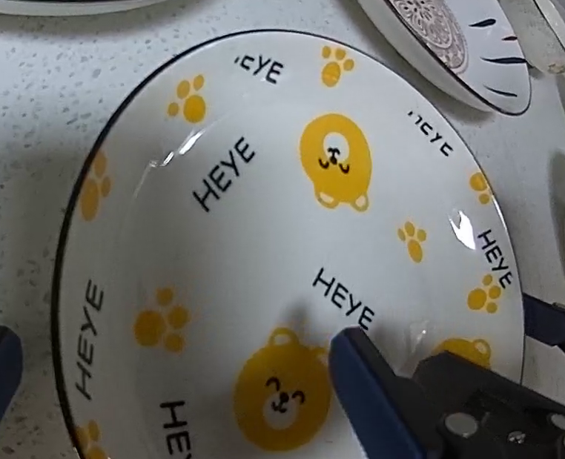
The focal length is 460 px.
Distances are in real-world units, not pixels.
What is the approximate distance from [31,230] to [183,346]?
54mm

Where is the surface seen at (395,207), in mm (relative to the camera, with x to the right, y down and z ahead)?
(48, -8, 187)

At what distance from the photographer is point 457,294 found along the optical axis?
190 millimetres

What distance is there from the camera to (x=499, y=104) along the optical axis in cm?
26.5

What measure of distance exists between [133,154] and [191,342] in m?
0.055

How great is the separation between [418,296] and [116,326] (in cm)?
12.7

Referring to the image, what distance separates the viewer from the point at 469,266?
0.632 ft

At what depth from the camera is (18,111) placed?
11.5 centimetres

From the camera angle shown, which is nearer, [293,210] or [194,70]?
[194,70]

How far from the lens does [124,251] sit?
4.54 inches

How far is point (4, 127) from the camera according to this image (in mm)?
111

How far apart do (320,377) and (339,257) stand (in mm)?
44

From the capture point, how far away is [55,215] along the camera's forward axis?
0.377 ft

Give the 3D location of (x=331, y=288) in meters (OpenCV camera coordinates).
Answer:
(0.018, 0.021, 0.161)

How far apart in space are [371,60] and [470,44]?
0.656 ft

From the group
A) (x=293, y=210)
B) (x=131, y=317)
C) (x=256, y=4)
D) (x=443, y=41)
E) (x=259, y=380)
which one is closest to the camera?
(x=131, y=317)

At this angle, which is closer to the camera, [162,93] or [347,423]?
[162,93]

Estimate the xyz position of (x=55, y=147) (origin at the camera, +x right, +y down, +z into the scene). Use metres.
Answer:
(-0.065, -0.024, 0.119)

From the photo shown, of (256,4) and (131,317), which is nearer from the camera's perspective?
(131,317)

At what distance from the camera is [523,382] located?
232mm

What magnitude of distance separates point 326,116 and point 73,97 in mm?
92

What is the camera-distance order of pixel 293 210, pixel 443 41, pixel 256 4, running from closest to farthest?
pixel 293 210, pixel 256 4, pixel 443 41

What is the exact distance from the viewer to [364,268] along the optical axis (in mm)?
173
